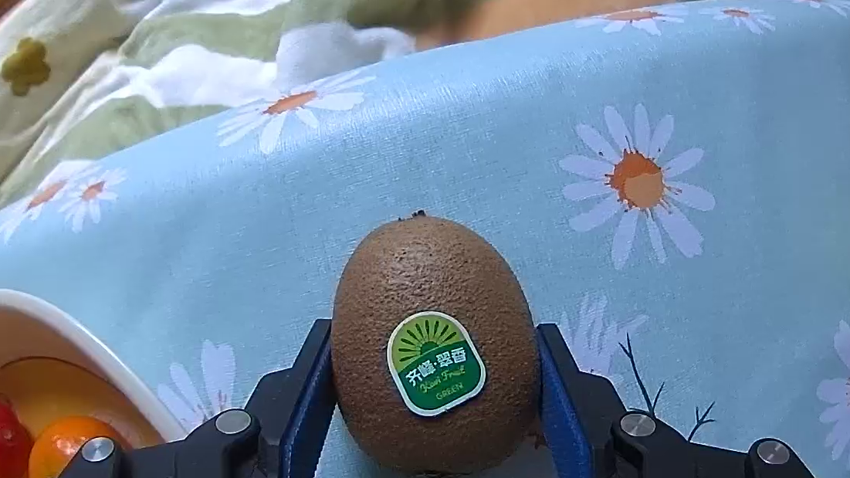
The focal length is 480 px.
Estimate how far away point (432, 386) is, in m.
0.093
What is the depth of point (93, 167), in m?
0.171
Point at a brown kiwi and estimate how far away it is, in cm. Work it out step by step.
Pixel: (430, 270)
Edges: (332, 360), (532, 328)
Span in pixels = sqrt((532 - 332)^2 + (360 - 328)^2) = 203 px
Real span ≈ 4.6 cm
Distance = focal length * real span / span in pixels = 480 * 4.6 / 203 = 10.9 cm
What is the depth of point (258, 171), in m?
0.147
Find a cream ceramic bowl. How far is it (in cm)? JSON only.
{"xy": [44, 333], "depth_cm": 10.1}
